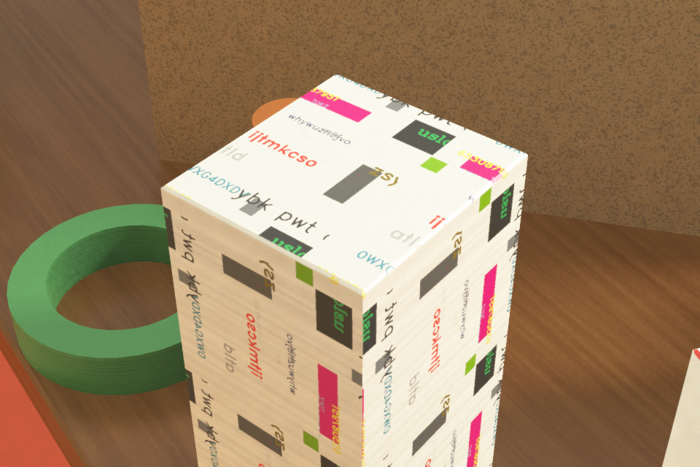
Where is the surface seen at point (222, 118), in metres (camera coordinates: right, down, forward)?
(-0.070, -0.064, 0.629)

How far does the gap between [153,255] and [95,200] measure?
0.217 ft

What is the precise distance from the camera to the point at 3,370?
1739mm

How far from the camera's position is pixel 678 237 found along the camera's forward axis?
0.60m

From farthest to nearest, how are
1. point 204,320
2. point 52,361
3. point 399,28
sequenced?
1. point 399,28
2. point 52,361
3. point 204,320

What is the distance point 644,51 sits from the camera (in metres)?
0.54

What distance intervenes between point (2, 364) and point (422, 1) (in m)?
1.36

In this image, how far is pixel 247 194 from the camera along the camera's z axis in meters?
0.29

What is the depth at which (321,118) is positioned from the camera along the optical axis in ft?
1.05

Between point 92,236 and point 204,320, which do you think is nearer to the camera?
point 204,320

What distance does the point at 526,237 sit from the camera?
601 millimetres

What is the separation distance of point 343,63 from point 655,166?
6.66 inches

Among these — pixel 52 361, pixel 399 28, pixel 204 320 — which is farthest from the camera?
pixel 399 28

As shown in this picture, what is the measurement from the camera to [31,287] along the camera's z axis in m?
0.54

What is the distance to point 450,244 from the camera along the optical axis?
291mm

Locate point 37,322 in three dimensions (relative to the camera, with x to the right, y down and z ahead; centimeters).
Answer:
(-14.2, 4.0, 51.8)

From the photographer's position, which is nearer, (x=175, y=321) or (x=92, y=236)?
(x=175, y=321)

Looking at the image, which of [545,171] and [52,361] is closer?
[52,361]

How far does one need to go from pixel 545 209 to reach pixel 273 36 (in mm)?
173

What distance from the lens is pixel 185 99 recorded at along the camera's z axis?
627mm

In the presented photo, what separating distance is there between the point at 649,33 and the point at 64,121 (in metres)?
0.35

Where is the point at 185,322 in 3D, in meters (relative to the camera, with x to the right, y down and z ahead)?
(-0.047, 0.025, 0.324)

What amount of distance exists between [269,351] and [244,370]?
0.056 ft
